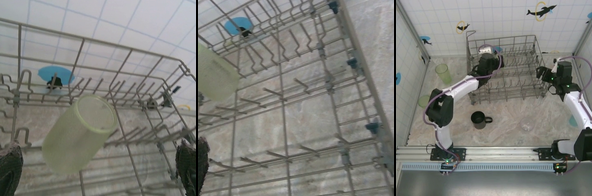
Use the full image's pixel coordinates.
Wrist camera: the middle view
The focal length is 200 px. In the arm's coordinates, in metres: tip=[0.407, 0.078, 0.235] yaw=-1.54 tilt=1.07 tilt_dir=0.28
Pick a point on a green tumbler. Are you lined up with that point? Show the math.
Green tumbler: pixel (203, 69)
Going straight down, the gripper lands at: (370, 180)
Error right in the picture ≈ -0.221 m
Error up in the picture ≈ 0.165 m
Picture right, in the arm's axes = (cos(yaw), sin(yaw)) = (cos(-1.54), sin(-1.54)) = (0.031, -1.000)
Picture up, in the arm's axes = (-sin(yaw), cos(yaw)) = (1.000, 0.031)
Move = error right × picture right + error up × picture up = -0.221 × (0.031, -1.000) + 0.165 × (1.000, 0.031) = (0.158, 0.226) m
Goal = tip + move = (0.407, 0.078) + (0.158, 0.226) = (0.565, 0.304) m
Length of the move = √(0.158² + 0.226²) = 0.276 m
Lined up (within 0.02 m)? 0.276 ≥ 0.02, so no
